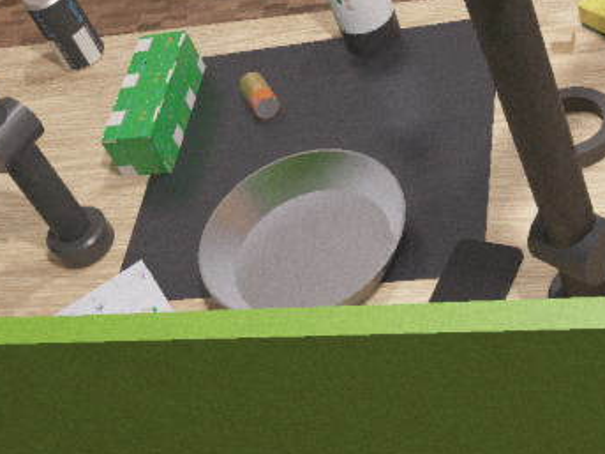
How far is the box @ (154, 105) from where the picture was taken in meters? Tell me briefly.

Looks like 1.48 m.

Is the battery @ (258, 96) more than 0.7 m from where the picture was taken?

yes

Does the pan @ (304, 234) appear deeper in the image than the surface at (64, 375)?

yes

Need depth of the surface at (512, 338) from the camera. [meters] Tell me briefly.

It's about 0.63 m away.

camera to the surface at (124, 431) longer than camera to the surface at (52, 15)?

no

